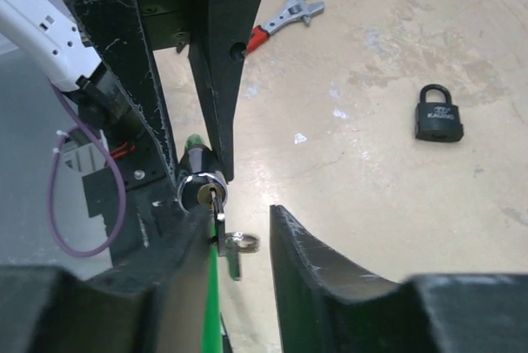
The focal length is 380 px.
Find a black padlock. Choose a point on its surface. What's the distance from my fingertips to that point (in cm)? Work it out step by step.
Where the fingertips would meet: pixel (239, 216), depth ≈ 14.8 cm
Black padlock: pixel (438, 117), depth ≈ 49.3 cm
Forward = object depth - fingertip depth = 49.3 - 14.8 = 34.5 cm
Right of the fingertips ≈ 25.7 cm
Down from the fingertips ≈ -6.8 cm
Total distance = sqrt(forward^2 + right^2 + down^2) = sqrt(34.5^2 + 25.7^2 + (-6.8)^2) = 43.6 cm
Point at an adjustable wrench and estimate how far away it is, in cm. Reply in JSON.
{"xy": [300, 10], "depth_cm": 62.6}
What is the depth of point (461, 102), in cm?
52.8
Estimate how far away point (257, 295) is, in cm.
44.4
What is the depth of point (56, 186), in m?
0.535
